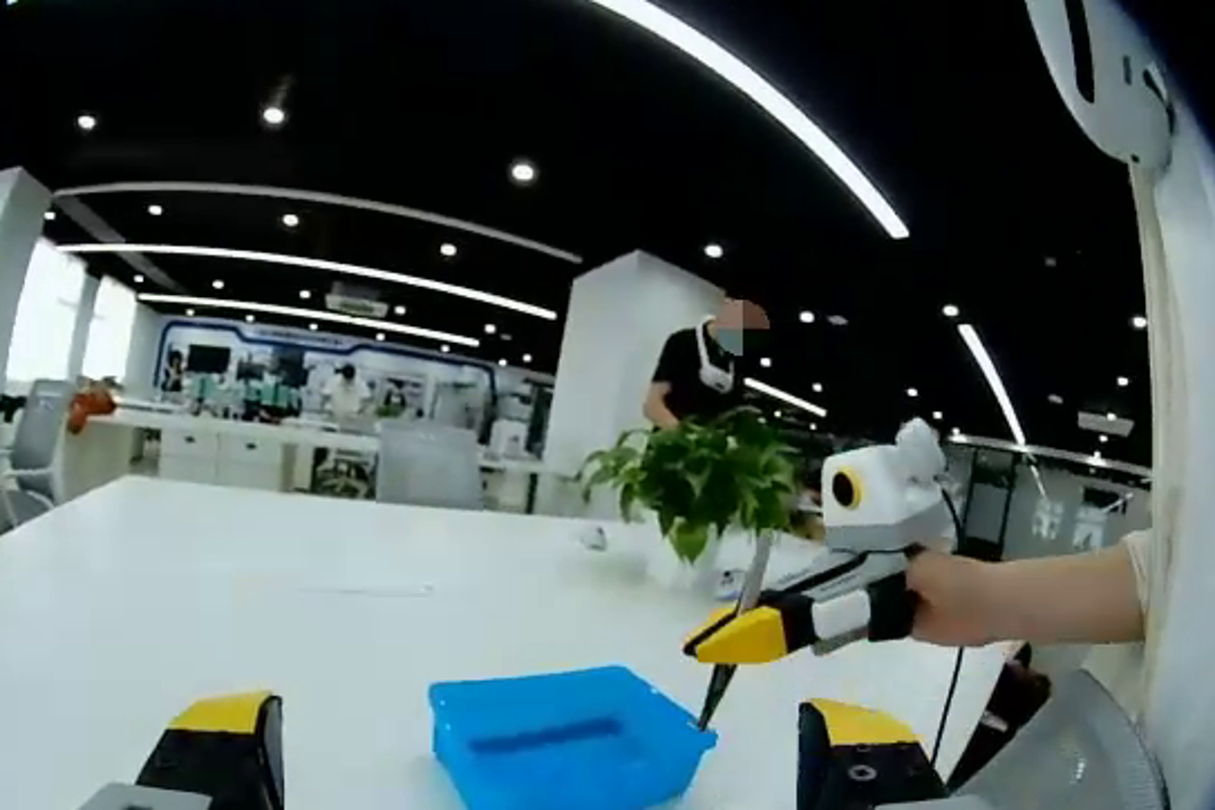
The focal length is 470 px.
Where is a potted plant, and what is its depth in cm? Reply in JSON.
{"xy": [712, 475], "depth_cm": 73.0}
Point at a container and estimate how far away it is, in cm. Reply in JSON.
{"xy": [551, 757], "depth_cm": 30.2}
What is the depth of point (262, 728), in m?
0.077
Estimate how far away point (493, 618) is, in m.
0.560
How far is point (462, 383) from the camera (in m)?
5.338
